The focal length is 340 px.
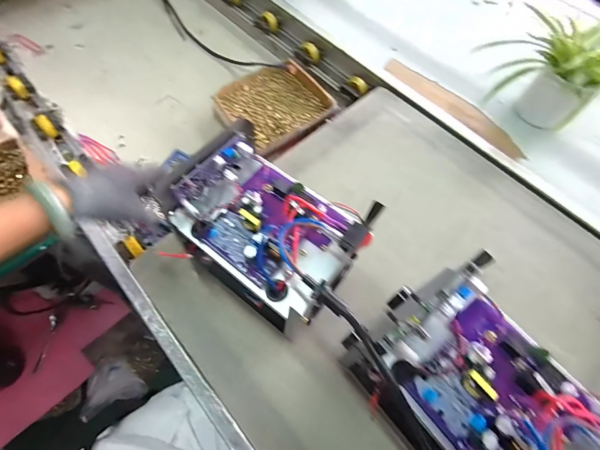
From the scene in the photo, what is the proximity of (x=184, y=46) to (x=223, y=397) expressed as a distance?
817 mm

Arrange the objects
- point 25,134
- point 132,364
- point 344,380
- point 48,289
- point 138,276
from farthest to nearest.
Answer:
point 132,364
point 48,289
point 25,134
point 138,276
point 344,380

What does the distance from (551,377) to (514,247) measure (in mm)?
308

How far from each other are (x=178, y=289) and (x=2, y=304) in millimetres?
542

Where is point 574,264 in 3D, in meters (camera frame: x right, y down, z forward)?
(0.425, 0.062, 0.581)

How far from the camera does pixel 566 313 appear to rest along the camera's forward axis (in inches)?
21.70

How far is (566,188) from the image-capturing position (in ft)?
2.166

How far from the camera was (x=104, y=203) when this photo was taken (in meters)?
0.374

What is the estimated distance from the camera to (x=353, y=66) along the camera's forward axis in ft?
2.507

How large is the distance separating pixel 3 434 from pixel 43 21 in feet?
3.396

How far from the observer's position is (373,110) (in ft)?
2.220

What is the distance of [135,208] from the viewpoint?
16.31 inches

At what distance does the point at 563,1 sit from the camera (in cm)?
85.1

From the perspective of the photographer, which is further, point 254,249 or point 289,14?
point 289,14

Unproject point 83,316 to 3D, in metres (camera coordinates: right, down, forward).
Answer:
(-0.549, 0.231, 0.827)

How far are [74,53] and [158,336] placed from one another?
2.581 ft

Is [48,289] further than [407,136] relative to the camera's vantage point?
Yes

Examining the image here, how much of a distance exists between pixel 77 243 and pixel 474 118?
74.1 centimetres

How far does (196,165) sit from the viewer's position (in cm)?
38.6

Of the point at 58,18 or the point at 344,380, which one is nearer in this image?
the point at 344,380

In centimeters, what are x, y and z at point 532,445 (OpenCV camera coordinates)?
(19.4, 18.6, 31.1)

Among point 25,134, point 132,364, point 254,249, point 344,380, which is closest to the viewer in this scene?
point 254,249

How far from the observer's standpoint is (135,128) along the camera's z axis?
0.734 metres
